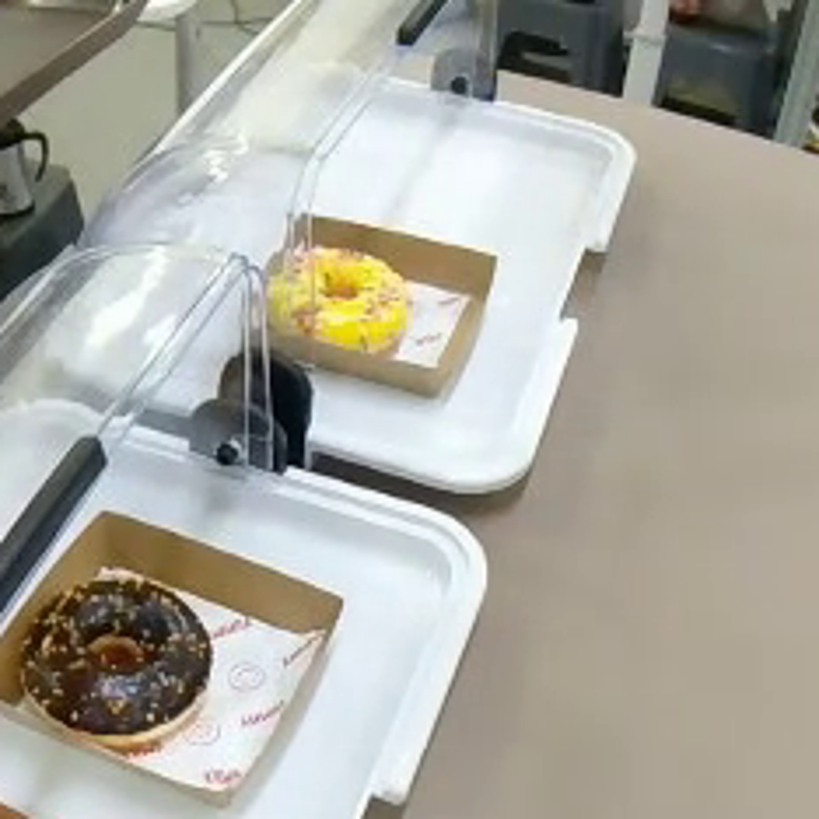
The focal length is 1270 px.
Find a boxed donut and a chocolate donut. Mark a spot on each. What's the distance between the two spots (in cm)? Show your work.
Boxed donut: at (267, 624), depth ≈ 64.9 cm
Chocolate donut: at (120, 649), depth ≈ 61.4 cm
Difference across the image ≈ 7.2 cm
Depth difference = 64.9 − 61.4 = 3.5 cm
Straight-line distance = √(difference across the image² + depth difference²) = √(7.2² + 3.5²) = 8.0 cm
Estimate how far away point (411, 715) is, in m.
0.602
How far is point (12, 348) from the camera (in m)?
0.546
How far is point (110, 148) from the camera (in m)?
2.613
